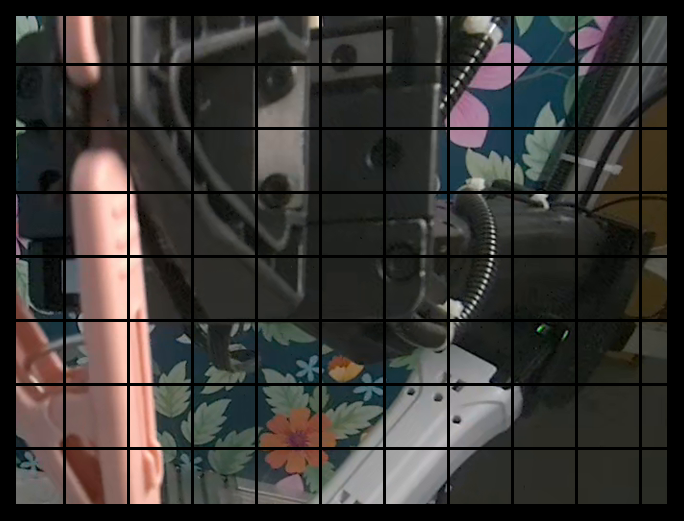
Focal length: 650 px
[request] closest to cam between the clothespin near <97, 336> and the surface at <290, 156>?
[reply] the clothespin near <97, 336>
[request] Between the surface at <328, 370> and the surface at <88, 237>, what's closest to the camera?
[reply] the surface at <88, 237>
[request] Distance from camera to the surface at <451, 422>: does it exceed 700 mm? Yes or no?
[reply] no
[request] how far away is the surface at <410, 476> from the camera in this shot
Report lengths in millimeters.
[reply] 473 mm
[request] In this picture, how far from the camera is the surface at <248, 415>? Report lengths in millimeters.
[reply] 781 mm
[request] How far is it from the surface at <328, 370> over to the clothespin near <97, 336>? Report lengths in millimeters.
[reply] 720 mm
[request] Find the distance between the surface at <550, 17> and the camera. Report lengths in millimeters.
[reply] 727 mm
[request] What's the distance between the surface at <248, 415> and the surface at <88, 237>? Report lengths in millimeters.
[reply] 726 mm
